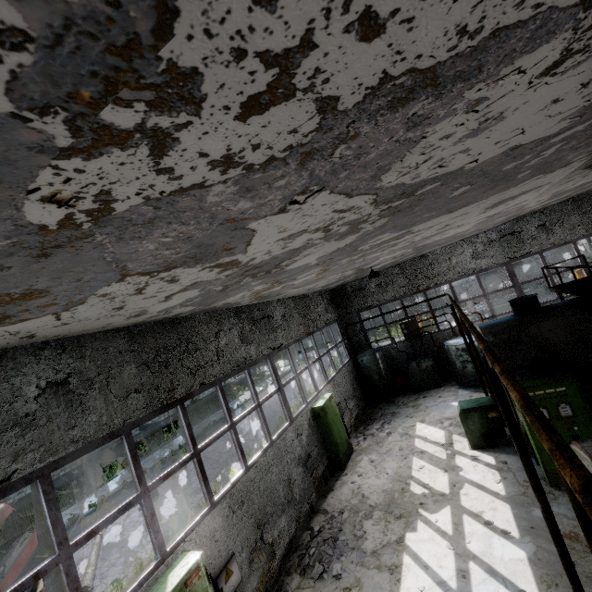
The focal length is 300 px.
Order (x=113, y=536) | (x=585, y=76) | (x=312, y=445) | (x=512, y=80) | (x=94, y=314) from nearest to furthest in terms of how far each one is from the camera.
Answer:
(x=512, y=80), (x=585, y=76), (x=94, y=314), (x=312, y=445), (x=113, y=536)

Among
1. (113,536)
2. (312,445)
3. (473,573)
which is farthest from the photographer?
(113,536)

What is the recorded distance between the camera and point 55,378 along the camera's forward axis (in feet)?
15.6

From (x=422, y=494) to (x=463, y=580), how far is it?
2.63m

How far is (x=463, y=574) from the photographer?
5.86 metres

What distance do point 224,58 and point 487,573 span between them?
8.77 meters

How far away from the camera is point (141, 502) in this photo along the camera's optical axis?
532cm

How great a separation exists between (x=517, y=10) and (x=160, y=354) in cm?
706

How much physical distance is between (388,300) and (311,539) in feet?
40.0

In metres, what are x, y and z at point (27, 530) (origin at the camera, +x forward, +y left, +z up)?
(9.01, 8.18, -7.14)

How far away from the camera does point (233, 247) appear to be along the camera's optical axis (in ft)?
11.3

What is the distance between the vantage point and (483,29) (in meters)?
1.45

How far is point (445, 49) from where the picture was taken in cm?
149

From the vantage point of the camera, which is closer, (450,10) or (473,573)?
(450,10)

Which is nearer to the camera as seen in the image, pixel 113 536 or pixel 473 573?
pixel 473 573

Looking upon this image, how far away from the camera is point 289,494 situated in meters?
8.64

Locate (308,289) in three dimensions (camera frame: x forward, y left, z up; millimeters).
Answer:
(12938, -546, 263)

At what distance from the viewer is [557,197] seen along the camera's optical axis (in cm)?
1104

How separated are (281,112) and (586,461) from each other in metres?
4.20

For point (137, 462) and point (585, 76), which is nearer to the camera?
point (585, 76)

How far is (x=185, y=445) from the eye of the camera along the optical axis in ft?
69.4

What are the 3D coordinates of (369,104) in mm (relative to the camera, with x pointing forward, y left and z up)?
(1721, -427, 1110)

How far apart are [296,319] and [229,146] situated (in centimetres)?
1143
